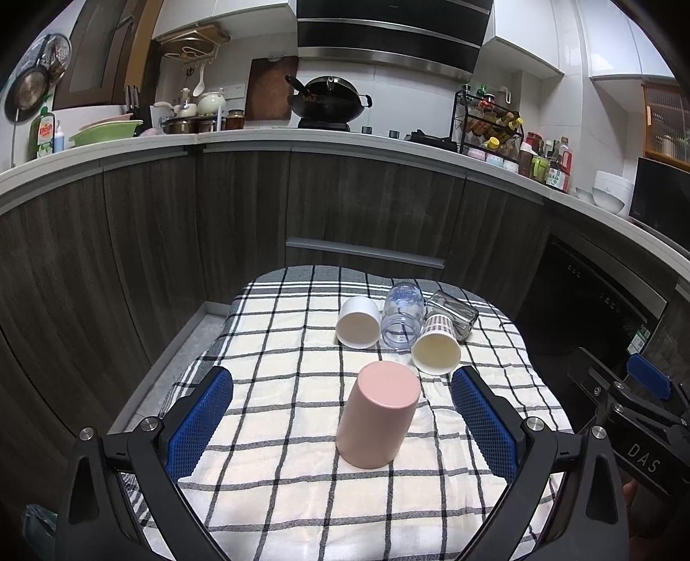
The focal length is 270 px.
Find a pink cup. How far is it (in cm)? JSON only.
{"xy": [377, 414], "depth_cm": 20.1}
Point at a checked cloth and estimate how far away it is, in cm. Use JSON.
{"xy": [280, 496], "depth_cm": 19.8}
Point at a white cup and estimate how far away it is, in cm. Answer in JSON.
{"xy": [358, 322], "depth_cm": 39.1}
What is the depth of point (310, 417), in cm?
29.2
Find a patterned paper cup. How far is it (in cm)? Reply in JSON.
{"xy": [436, 345], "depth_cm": 36.3}
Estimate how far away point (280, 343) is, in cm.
39.8
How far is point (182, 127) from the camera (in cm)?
101.8
